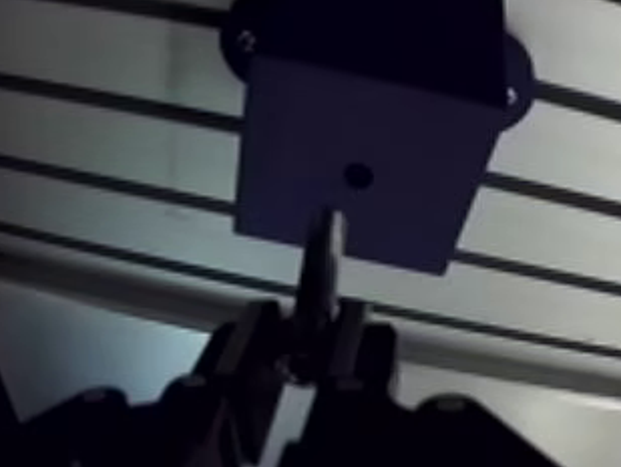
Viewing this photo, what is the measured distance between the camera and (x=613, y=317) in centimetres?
36.9

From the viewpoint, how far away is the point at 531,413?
425 mm

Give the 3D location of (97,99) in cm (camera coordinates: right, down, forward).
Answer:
(-9.5, -5.8, 32.6)

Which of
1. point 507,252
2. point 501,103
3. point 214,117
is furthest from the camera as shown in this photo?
point 507,252

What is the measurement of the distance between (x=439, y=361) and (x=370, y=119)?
0.22 m

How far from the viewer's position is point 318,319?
0.17m

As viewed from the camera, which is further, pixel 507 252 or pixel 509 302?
pixel 509 302

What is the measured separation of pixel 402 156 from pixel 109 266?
0.747 feet

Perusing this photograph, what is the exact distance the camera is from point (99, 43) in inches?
11.85

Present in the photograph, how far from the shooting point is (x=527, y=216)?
330mm

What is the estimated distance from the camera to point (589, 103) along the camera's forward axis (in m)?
0.29

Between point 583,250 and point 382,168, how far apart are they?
0.15m

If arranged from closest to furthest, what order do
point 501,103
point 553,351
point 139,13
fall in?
point 501,103 → point 139,13 → point 553,351

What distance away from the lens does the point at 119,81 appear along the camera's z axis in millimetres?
313

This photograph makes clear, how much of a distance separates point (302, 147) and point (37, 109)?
16.2cm

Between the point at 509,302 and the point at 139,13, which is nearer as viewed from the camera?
the point at 139,13

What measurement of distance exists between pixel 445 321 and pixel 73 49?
0.750 ft

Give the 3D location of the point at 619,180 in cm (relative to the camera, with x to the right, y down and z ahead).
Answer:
(13.0, -2.3, 30.6)

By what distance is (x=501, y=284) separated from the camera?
0.36m

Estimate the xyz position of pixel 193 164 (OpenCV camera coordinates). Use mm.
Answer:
(-52, -31, 341)

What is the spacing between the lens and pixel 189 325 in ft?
1.34
